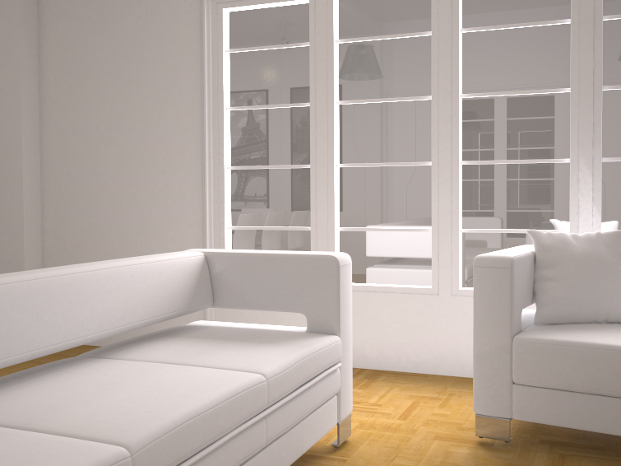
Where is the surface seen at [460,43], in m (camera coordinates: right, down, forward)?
(0.90, -1.14, 4.37)

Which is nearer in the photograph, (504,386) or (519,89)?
(504,386)

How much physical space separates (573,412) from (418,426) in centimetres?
76

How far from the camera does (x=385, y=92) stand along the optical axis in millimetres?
4576

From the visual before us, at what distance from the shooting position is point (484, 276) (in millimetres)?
3203

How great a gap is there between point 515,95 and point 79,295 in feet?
9.37

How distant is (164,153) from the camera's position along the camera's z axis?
5142 millimetres

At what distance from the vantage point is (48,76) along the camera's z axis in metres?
5.49

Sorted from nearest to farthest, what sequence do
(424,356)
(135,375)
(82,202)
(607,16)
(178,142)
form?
(135,375) < (607,16) < (424,356) < (178,142) < (82,202)

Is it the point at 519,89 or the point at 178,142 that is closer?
the point at 519,89

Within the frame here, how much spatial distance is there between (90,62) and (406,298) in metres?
2.88

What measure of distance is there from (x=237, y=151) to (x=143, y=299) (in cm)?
229

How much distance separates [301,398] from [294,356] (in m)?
0.17

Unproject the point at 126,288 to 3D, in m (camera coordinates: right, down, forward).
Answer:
(-0.70, 0.21, 2.77)

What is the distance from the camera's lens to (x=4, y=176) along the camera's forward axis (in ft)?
17.9

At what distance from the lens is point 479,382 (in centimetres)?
324

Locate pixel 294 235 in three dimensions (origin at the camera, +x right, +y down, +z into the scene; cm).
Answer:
(-10, 1, 485)

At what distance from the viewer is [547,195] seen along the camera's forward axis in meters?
4.24

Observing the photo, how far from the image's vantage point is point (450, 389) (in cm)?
414

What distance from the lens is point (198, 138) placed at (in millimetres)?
5037

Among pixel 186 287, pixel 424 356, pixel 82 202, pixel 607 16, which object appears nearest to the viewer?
pixel 186 287

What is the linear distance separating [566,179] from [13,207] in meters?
3.89

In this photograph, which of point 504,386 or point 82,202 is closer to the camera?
point 504,386
